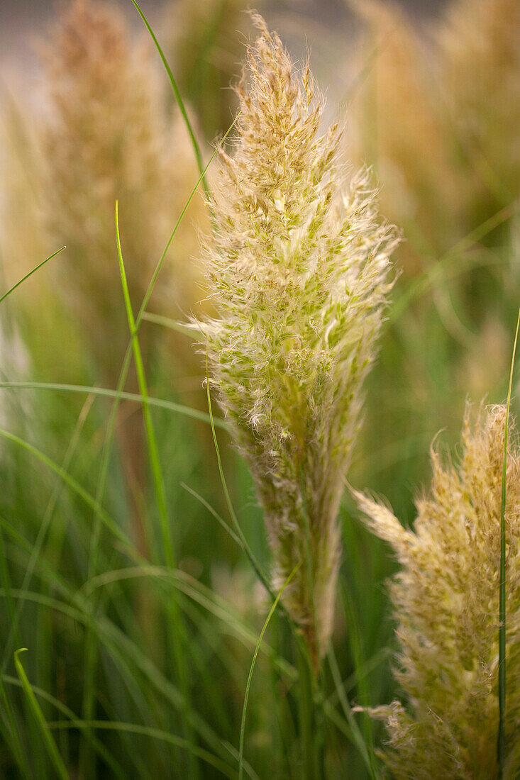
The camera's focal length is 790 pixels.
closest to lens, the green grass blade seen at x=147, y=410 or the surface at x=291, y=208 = surface at x=291, y=208
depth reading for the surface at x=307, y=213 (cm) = 40.4
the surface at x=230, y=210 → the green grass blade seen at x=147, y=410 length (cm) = 12.4
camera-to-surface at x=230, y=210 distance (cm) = 40.1
